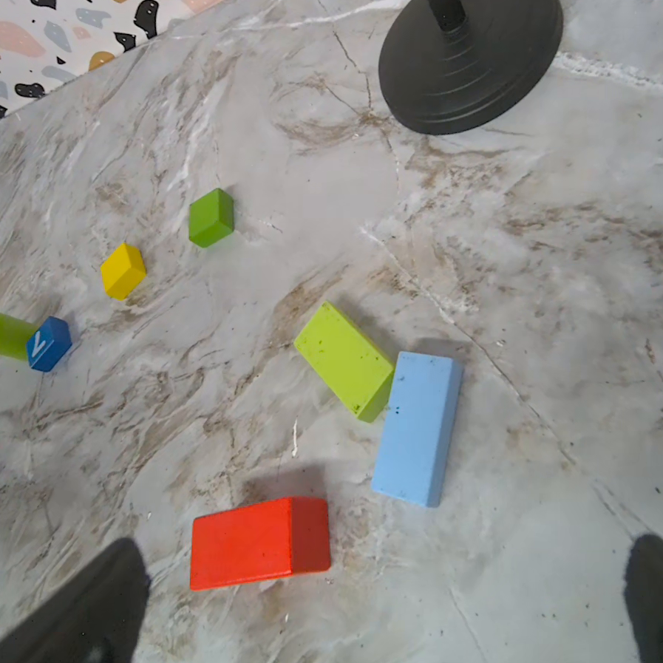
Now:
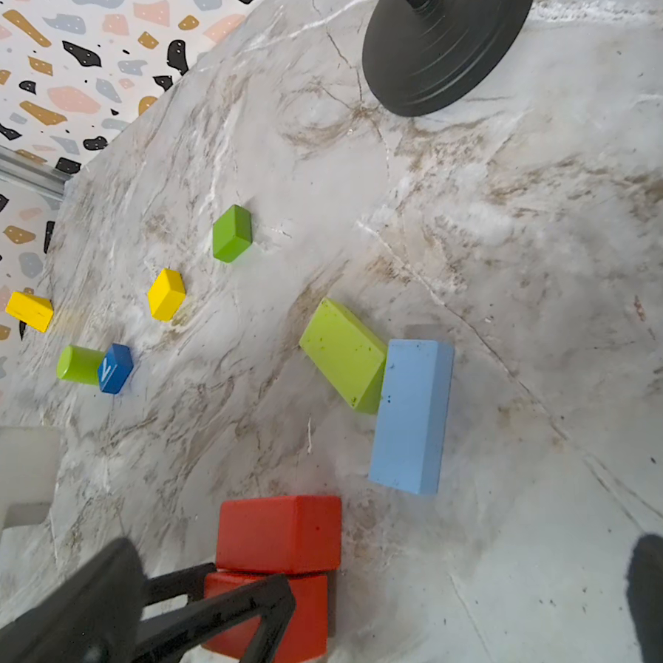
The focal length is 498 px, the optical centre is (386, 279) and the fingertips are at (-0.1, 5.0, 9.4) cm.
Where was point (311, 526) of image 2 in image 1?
[304, 533]
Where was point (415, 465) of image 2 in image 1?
[424, 478]
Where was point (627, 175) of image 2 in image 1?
[643, 228]
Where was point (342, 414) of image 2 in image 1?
[335, 419]
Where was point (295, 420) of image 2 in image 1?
[278, 421]
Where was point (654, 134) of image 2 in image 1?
out of view
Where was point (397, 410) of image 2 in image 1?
[405, 422]
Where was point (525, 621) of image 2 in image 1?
[526, 633]
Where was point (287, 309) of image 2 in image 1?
[273, 305]
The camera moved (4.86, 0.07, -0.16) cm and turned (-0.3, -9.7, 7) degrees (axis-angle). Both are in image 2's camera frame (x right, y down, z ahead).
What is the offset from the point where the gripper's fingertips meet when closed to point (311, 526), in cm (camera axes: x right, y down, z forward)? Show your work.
Same point in image 1: (304, 533)
Lens distortion: small
Without the rotation = (304, 533) rotated by (0.3, 9.7, -7) degrees = (420, 531)
Parallax in x = 420 - 311 = 109 px
Pixels from centre = 420 - 386 = 34 px
Depth = (focal length * move right - pixels from centre * move ahead) / parallax = (498 * 4.86 - 34 * (-0.16)) / 109 = (2420.28 - (-5.44)) / 109 = 2425.72 / 109 = 22.3 cm
Right of the camera ~ -3.4 cm
Down from the camera ~ 10.4 cm
Offset = (right, down, depth) - fingertips = (-3.4, 10.4, 22.3) - (-0.1, 5.0, 9.4) = (-3.3, 5.4, 12.9) cm
Between the fingers? no
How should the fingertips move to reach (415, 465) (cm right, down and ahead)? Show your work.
Same point in image 1: (424, 478)
Lens distortion: small
Without the rotation = (424, 478) rotated by (0.3, 9.7, -7) degrees = (535, 470)
Parallax in x = 535 - 415 = 120 px
Pixels from centre = 535 - 386 = 149 px
Depth = (focal length * move right - pixels from centre * move ahead) / parallax = (498 * 4.86 - 149 * (-0.16)) / 120 = (2420.28 - (-23.84)) / 120 = 2444.12 / 120 = 20.4 cm
Right of the camera ~ 1.2 cm
Down from the camera ~ 7.1 cm
Offset = (right, down, depth) - fingertips = (1.2, 7.1, 20.4) - (-0.1, 5.0, 9.4) = (1.3, 2.1, 11.0) cm
Between the fingers? no
